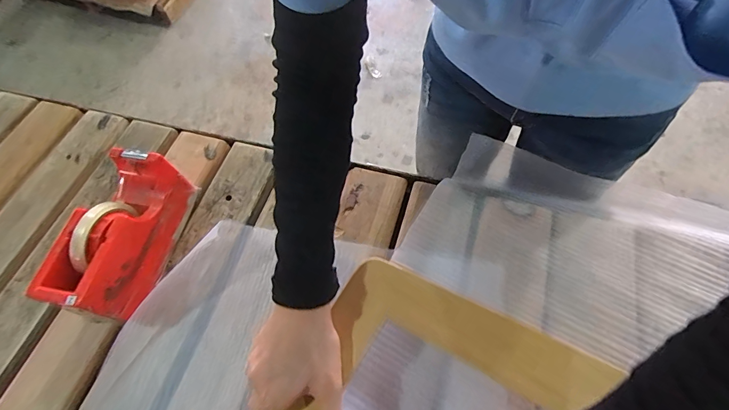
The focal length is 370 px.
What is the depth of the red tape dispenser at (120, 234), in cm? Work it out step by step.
Opposite edges: (163, 155), (72, 308)
Actual span ≈ 22.4 cm
Span in the image = √((163 - 72)² + (308 - 155)²) = 178 px
Distance = focal length · actual span / span in the image = 370 · 22.4 / 178 = 46.6 cm
